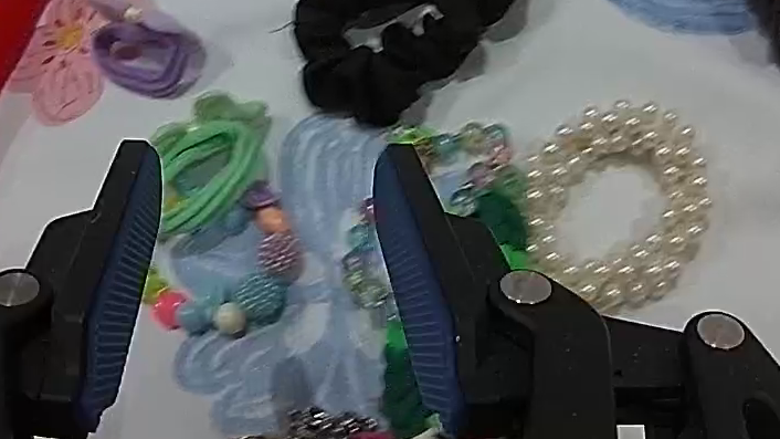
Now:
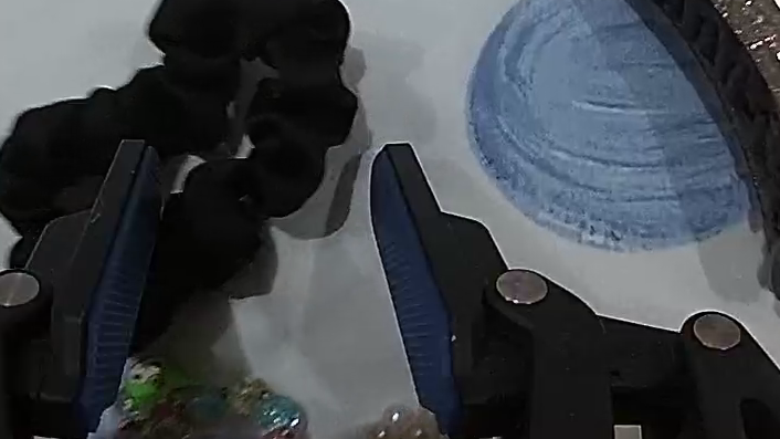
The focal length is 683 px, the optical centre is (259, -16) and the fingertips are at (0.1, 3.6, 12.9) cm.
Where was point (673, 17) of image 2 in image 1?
out of view
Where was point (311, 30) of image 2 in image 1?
out of view
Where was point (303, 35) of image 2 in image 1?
out of view
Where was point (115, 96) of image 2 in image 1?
out of view
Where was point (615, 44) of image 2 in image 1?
out of view
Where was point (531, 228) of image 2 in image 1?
[630, 23]
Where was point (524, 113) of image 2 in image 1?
out of view
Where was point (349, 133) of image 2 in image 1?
out of view
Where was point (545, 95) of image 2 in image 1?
out of view
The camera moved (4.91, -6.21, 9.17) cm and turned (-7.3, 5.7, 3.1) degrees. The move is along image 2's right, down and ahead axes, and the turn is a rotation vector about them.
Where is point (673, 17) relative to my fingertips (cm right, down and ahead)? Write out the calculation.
In image 1: out of view, so can't triangulate
Depth: about 11.9 cm
Right of the camera: about 8.3 cm
Down from the camera: about 0.7 cm
From the fingertips = (right, down, depth) - fingertips = (8.3, 0.7, 11.9) - (0.1, 3.6, 12.9) = (8.2, -2.9, -1.0) cm
Would closing now pinch that exact spot? no
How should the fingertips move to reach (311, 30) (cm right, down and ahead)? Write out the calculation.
In image 1: out of view, so can't triangulate
Depth: about 12.8 cm
Right of the camera = (x - centre x) * depth / focal length = (311 - 259) * 12.8 / 683 = 1.0 cm
Down from the camera = (y - centre y) * depth / focal length = (30 - (-16)) * 12.8 / 683 = 0.9 cm
From the fingertips = (right, down, depth) - fingertips = (1.0, 0.9, 12.8) - (0.1, 3.6, 12.9) = (0.9, -2.7, -0.1) cm
Would closing now pinch that exact spot? no
